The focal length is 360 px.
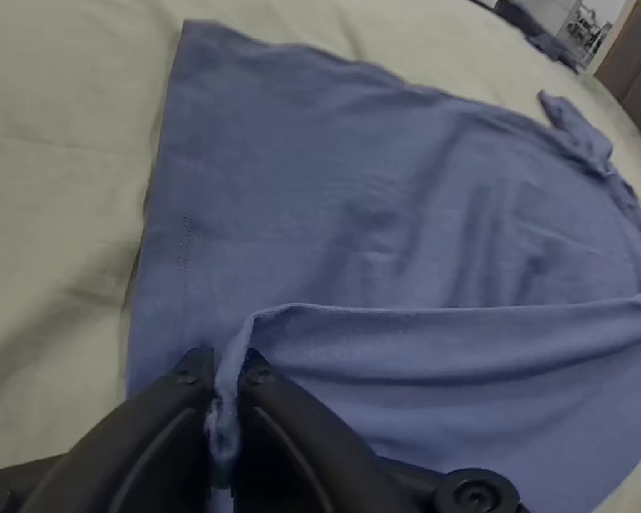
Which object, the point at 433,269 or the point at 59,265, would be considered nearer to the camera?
the point at 59,265

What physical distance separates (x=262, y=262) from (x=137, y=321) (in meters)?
0.06

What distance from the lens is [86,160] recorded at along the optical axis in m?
0.14

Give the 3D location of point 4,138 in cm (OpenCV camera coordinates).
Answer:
(-16.4, -5.8, 12.7)

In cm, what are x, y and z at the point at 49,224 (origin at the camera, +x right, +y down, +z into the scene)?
(-11.5, -1.0, 12.1)

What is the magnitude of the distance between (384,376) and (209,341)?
7.3cm

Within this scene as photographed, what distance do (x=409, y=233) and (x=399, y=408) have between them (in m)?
0.09

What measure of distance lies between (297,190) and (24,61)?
208mm

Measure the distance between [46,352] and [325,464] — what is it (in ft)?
0.34

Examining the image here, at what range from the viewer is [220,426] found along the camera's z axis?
9.0 centimetres

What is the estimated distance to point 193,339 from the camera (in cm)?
12.5

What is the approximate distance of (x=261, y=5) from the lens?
29.0cm

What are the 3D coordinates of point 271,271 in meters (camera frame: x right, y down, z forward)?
(-0.020, 0.006, 0.150)

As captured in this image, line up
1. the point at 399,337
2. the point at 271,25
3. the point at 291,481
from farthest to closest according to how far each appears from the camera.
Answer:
the point at 271,25
the point at 399,337
the point at 291,481

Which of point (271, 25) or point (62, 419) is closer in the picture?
point (62, 419)

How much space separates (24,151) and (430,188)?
0.24 meters

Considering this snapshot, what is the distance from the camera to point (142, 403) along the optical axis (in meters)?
0.08

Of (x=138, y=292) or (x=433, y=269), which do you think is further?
(x=433, y=269)

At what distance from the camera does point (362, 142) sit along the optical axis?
0.22m

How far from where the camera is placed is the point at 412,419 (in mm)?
143

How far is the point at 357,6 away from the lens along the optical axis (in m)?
0.38

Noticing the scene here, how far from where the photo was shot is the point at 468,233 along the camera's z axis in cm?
21.5

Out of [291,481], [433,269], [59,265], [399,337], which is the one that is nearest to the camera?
[291,481]
